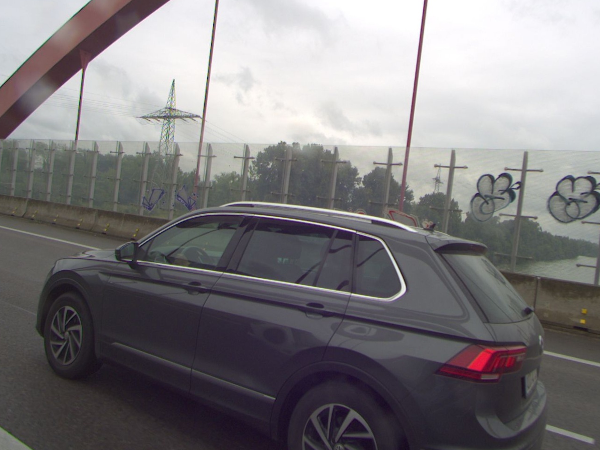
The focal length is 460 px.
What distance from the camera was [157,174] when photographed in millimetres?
20281

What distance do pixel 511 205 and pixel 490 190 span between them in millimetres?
685

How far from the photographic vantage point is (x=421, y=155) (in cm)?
1352

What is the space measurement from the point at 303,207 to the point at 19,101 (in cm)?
4384

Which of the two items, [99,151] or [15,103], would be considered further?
[15,103]

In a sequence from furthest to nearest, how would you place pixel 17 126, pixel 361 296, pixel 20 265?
pixel 17 126 → pixel 20 265 → pixel 361 296

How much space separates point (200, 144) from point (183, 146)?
3.17 feet

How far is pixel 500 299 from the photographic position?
214 centimetres

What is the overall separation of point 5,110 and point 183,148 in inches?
697

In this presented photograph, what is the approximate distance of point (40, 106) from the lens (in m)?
30.4

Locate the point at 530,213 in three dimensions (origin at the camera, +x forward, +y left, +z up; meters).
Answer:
(11.78, -6.07, 0.28)

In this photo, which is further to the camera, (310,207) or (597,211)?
(310,207)

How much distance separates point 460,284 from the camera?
7.59ft

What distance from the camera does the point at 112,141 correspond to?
2224 centimetres

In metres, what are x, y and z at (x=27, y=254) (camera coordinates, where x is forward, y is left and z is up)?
(11.72, 6.71, -0.70)

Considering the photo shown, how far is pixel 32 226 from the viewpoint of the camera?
68.3ft

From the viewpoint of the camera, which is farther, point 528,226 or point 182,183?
point 182,183

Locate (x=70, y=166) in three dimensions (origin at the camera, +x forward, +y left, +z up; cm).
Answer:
(2438, 1178, 291)

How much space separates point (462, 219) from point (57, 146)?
22.2 m

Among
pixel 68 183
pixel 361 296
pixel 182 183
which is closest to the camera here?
pixel 361 296

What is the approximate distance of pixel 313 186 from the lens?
250ft

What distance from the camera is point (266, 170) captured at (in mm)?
69374

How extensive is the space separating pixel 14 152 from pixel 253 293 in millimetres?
29941
